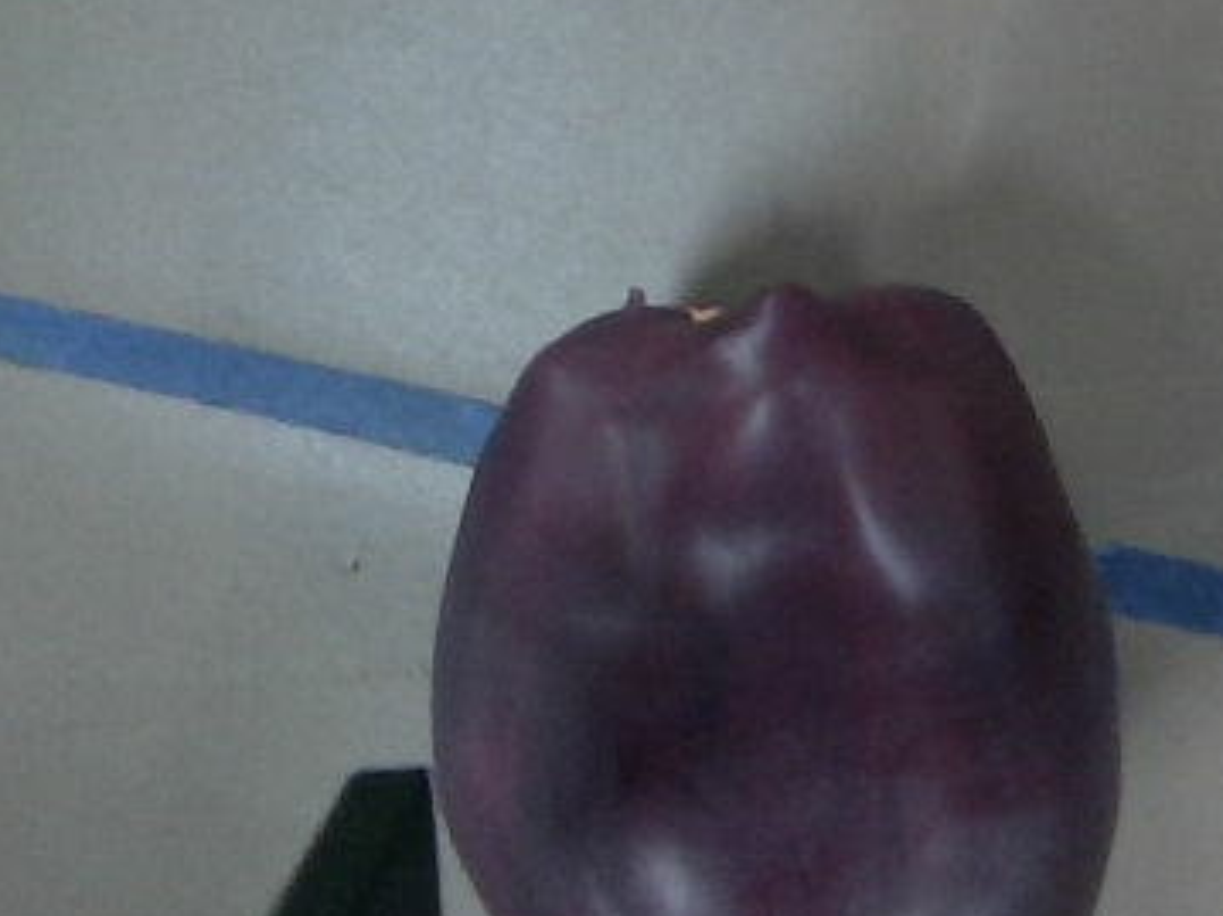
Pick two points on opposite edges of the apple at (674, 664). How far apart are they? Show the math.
True size ≈ 7.3 cm
Endpoints: (434, 664), (1115, 664)
Size in the image = 1115 - 434 = 681 px
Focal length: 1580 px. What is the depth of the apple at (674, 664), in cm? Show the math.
Distance = focal length × true size / size in the image = 1580 × 7.3 / 681 = 16.9 cm
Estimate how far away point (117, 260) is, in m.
0.224
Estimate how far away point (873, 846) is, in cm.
15.5
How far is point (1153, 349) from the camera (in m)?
0.203
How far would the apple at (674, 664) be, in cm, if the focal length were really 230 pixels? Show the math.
Distance = focal length × true size / size in the image = 230 × 7.3 / 681 = 2.5 cm
